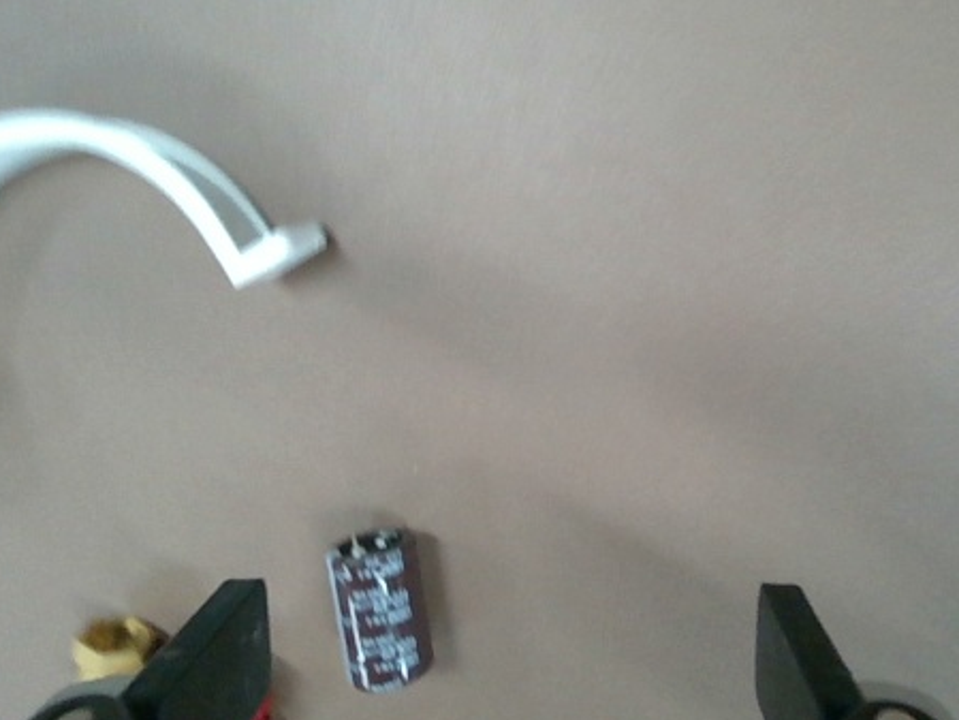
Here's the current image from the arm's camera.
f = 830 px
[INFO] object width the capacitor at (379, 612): 3 centimetres
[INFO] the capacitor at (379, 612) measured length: 5 centimetres
